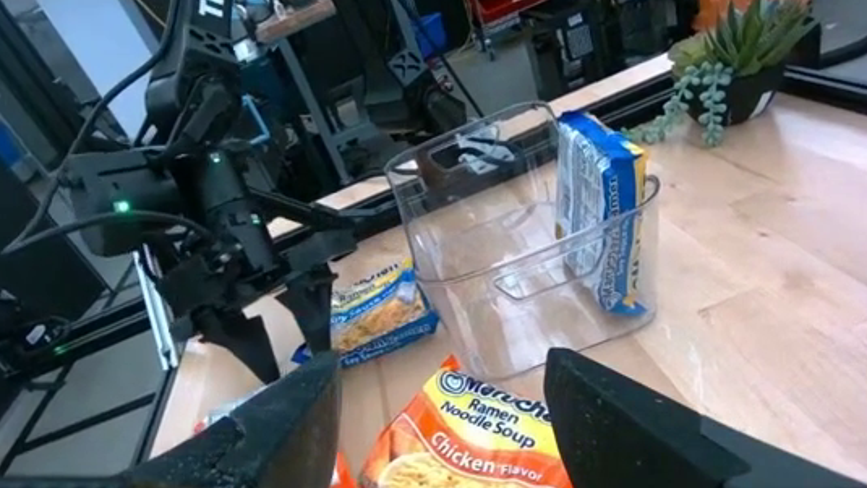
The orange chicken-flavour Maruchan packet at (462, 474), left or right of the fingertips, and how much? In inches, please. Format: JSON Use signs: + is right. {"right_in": 1.2}
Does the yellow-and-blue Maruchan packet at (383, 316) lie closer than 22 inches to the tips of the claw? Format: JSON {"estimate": true}
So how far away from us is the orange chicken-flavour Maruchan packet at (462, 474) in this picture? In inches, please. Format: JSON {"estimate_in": 11.9}
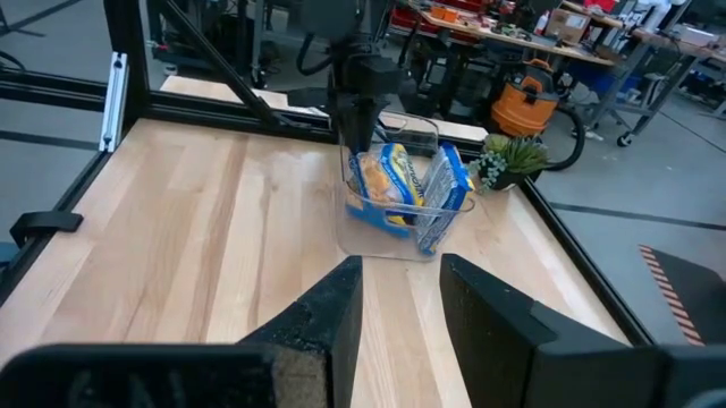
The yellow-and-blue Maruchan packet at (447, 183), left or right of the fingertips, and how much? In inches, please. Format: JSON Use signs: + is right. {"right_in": 3.6}
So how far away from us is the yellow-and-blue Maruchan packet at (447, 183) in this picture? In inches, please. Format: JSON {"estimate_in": 18.2}
